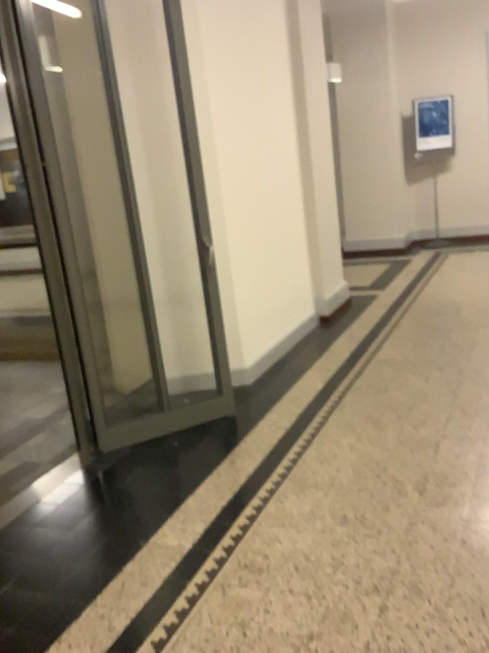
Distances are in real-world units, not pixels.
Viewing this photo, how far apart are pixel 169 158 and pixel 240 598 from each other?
9.17 feet

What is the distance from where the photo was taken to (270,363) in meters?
4.92

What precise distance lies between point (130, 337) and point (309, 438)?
1.51 metres

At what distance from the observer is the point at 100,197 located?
174 inches

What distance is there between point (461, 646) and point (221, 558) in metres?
0.94

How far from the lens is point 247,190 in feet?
15.8

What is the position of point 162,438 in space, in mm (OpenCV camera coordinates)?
(-458, 626, 3916)

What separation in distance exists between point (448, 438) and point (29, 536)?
2029 mm

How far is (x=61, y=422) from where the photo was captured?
4448 millimetres

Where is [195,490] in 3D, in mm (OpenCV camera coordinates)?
(-229, 762, 3256)

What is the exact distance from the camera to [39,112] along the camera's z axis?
344 centimetres

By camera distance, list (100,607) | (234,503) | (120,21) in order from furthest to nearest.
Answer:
(120,21) → (234,503) → (100,607)

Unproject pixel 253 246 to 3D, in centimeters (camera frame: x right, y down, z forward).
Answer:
(6, -56, 489)

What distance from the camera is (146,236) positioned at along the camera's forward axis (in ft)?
14.7

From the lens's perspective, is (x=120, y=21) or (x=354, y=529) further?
(x=120, y=21)

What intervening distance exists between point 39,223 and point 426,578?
248 centimetres

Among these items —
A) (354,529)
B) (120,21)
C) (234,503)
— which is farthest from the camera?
(120,21)

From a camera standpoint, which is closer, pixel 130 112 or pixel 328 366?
pixel 130 112

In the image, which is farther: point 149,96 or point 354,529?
point 149,96

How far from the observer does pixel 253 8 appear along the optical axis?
15.9 feet

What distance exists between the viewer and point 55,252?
367 centimetres

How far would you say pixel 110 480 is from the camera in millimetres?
3465

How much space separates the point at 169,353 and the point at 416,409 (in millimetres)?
1569
